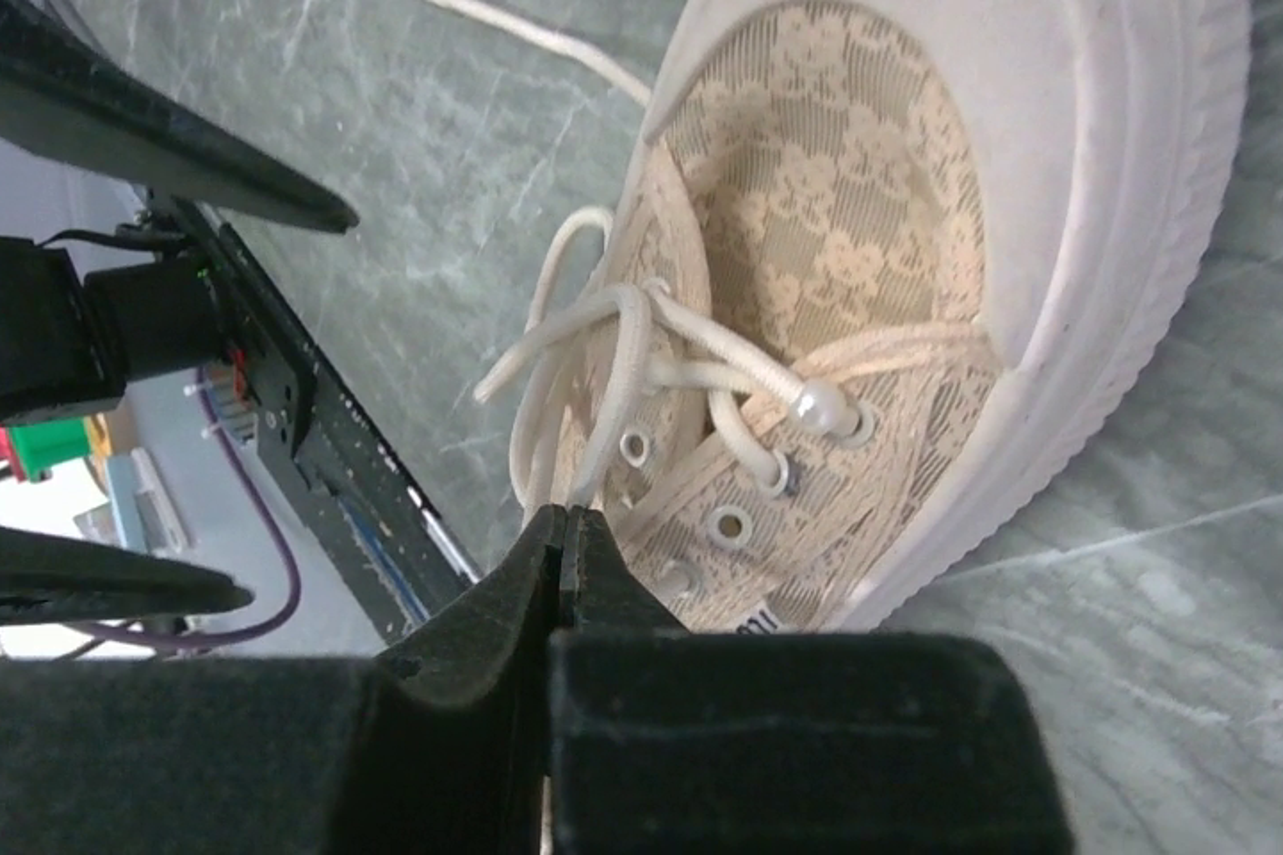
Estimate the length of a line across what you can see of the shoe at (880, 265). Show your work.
Physical size ~ 9.6 cm
Opposite edges: (642, 131), (1117, 399)
Size in pixels = sqrt((1117 - 642)**2 + (399 - 131)**2) = 545 px
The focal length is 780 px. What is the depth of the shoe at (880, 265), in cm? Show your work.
Depth = focal length * physical size / size in pixels = 780 * 9.6 / 545 = 13.7 cm
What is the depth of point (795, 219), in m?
0.145
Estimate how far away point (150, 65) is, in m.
0.446
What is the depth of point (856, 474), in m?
0.136
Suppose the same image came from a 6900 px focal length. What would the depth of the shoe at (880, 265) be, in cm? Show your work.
Depth = focal length * physical size / size in pixels = 6900 * 9.6 / 545 = 121.5 cm
